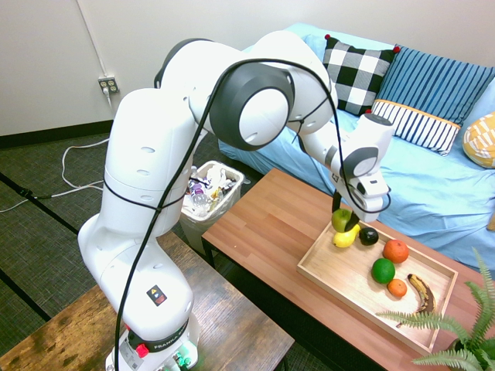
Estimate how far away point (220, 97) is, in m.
0.340
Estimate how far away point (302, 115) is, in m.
0.469
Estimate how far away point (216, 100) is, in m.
0.345
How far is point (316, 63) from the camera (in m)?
0.435
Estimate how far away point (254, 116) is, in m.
0.339
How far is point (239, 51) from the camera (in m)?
0.394
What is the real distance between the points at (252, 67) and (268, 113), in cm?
5.6
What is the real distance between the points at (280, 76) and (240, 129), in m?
0.080
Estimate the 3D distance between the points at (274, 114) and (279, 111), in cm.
0.9
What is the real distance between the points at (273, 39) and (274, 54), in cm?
3.3
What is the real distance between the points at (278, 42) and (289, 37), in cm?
1.8
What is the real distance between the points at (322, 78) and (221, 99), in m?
0.185
